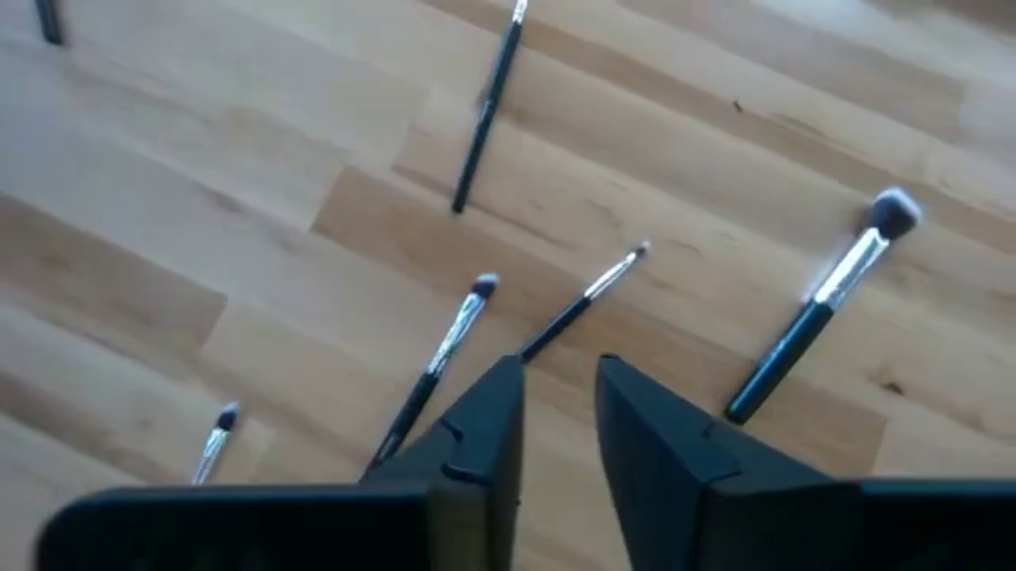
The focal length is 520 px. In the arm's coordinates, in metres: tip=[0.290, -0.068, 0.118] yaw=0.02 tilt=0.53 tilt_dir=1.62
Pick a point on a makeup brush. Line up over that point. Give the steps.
Makeup brush: at (894, 213)
Where the gripper would land: (547, 372)
Gap right in the image ≈ 0.174 m
Gap up in the image ≈ 0.078 m
Image right, in the arm's axes = (cos(yaw), sin(yaw)) = (cos(0.02), sin(0.02)) = (1.000, 0.020)
Image up, in the arm's axes = (-sin(yaw), cos(yaw)) = (-0.020, 1.000)
Move = gap right * image right + gap up * image up = 0.174 * (1.000, 0.020) + 0.078 * (-0.020, 1.000) = (0.172, 0.081) m
New position = tip + move = (0.290, -0.068) + (0.172, 0.081) = (0.462, 0.013) m
Length of the move = sqrt(0.172^2 + 0.081^2) = 0.190 m
Lined up to begin with (within 0.02 m)? 0.190 >= 0.02, so no
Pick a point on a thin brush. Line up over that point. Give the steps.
Thin brush: at (484, 284)
Where the gripper would land: (547, 372)
Gap right in the image ≈ -0.029 m
Gap up in the image ≈ 0.042 m
Image right, in the arm's axes = (cos(yaw), sin(yaw)) = (cos(0.02), sin(0.02)) = (1.000, 0.020)
Image up, in the arm's axes = (-sin(yaw), cos(yaw)) = (-0.020, 1.000)
Move = gap right * image right + gap up * image up = -0.029 * (1.000, 0.020) + 0.042 * (-0.020, 1.000) = (-0.030, 0.041) m
New position = tip + move = (0.290, -0.068) + (-0.030, 0.041) = (0.260, -0.027) m
Length of the move = sqrt((-0.030)^2 + 0.041^2) = 0.051 m
Lined up to begin with (within 0.02 m)? 0.051 >= 0.02, so no
